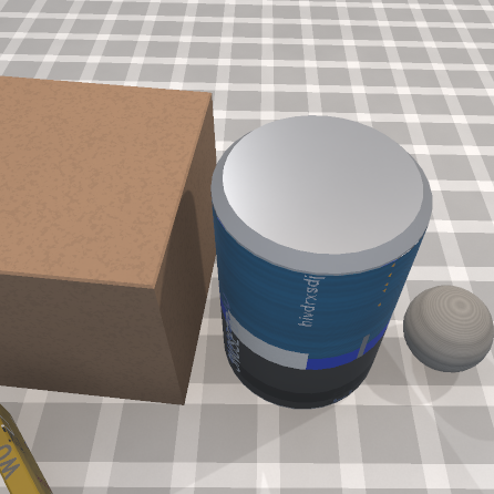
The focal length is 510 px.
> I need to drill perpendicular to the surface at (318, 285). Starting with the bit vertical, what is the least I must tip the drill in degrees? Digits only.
90
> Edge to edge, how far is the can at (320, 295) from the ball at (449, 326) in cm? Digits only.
1.1
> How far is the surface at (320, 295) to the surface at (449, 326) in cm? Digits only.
8.9
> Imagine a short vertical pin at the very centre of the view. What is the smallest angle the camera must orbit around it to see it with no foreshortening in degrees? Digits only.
51
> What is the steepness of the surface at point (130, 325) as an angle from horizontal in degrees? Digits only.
90
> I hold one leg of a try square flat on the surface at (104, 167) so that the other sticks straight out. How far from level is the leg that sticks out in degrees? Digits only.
90
